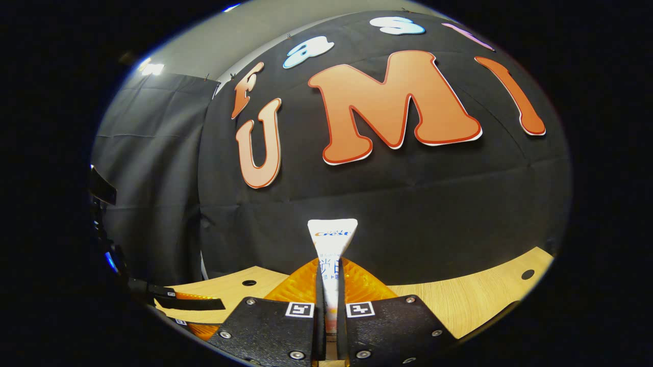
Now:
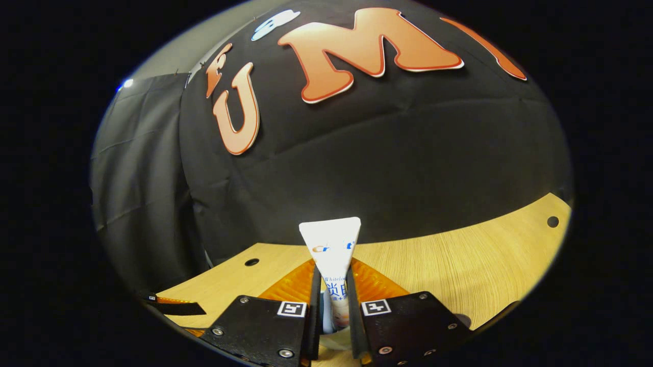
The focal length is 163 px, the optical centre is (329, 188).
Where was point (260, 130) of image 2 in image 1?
[279, 174]
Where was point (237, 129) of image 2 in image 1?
[258, 165]
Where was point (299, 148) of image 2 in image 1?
[313, 200]
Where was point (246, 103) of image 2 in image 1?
[269, 142]
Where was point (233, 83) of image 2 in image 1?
[260, 116]
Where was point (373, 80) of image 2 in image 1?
[390, 151]
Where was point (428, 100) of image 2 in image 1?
[435, 177]
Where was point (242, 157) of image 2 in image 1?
[257, 191]
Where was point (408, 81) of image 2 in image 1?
[423, 155]
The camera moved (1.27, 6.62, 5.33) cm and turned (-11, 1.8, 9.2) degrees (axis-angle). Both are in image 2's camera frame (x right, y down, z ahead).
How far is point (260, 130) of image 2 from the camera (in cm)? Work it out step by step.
In image 1: (279, 174)
Lens distortion: too large to triangulate
Depth ≈ 37.8 cm
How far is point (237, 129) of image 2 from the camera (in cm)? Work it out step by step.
In image 1: (258, 165)
Lens distortion: too large to triangulate
Depth ≈ 42.2 cm
